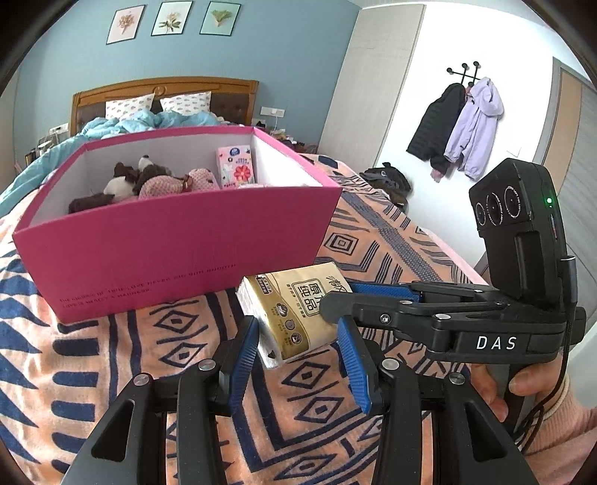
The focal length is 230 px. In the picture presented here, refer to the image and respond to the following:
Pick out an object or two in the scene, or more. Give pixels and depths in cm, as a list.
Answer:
- pink box [179,246]: 15.6 cm
- yellow tissue pack [294,309]: 12.7 cm
- pink floral tissue pack [236,166]: 33.3 cm

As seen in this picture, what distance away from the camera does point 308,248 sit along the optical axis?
24.2 cm

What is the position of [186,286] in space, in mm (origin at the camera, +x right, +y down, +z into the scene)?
(-101, 21, 188)

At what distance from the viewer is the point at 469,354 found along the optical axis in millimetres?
72

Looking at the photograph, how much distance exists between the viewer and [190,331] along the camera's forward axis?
174 millimetres

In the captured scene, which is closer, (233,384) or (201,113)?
(233,384)

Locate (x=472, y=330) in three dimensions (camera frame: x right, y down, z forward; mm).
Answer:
(71, 28, 72)

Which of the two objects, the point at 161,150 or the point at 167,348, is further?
the point at 161,150

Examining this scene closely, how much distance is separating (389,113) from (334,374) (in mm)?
2050

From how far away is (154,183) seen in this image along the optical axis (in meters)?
0.21

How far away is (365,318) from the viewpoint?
11.7cm

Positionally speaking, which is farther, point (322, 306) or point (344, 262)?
point (344, 262)

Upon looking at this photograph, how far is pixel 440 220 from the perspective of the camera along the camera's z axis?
1395 mm

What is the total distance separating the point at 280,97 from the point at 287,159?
2.20 meters

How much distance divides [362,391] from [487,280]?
5.232 ft

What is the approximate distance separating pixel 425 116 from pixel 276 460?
1897mm

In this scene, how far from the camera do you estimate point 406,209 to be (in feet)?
5.39

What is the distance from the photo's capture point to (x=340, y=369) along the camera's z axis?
187 mm
